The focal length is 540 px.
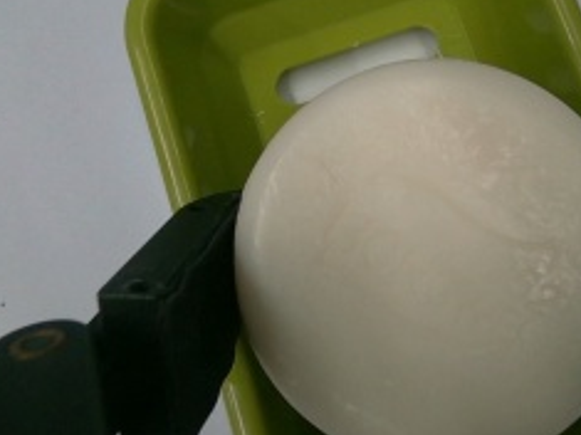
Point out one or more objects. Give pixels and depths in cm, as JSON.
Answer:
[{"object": "green soap dish", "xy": [174, 38], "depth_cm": 12.1}]

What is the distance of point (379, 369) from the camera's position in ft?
0.248

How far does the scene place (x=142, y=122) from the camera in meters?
0.153

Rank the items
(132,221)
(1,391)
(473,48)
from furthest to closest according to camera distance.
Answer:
(132,221) → (473,48) → (1,391)

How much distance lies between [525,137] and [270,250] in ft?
0.128

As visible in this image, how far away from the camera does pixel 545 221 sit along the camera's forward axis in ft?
0.228

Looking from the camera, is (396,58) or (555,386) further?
(396,58)

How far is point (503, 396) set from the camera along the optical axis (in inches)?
2.84

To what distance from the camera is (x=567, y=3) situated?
0.099 meters

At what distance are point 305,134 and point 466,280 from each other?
1.19 inches

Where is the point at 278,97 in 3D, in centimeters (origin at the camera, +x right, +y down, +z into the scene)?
(-0.3, -3.0, 13.5)

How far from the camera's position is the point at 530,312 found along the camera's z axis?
0.230 feet

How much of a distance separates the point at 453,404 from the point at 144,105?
0.275ft

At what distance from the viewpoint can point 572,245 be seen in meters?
0.069

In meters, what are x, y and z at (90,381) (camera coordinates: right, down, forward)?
(-0.021, 0.017, 0.062)

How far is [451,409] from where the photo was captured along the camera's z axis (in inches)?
2.91

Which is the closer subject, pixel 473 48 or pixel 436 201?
pixel 436 201

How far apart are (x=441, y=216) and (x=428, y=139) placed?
0.011 m
